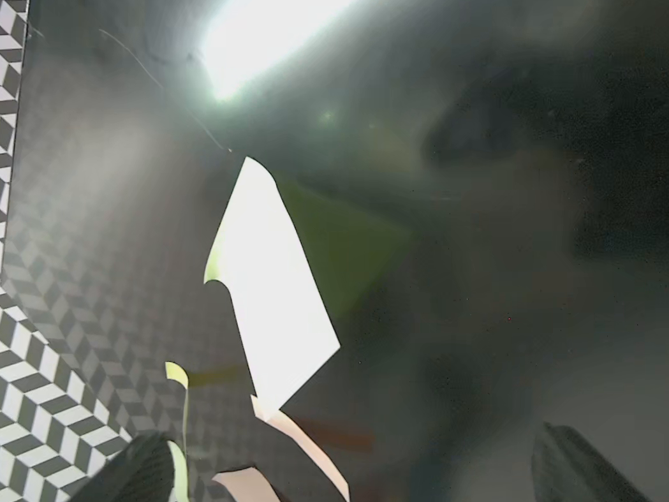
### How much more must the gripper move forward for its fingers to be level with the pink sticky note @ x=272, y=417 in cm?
9.1 cm

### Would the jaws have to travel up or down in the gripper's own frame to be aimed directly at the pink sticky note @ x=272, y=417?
down

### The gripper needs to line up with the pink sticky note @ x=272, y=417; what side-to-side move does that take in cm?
left 2.7 cm

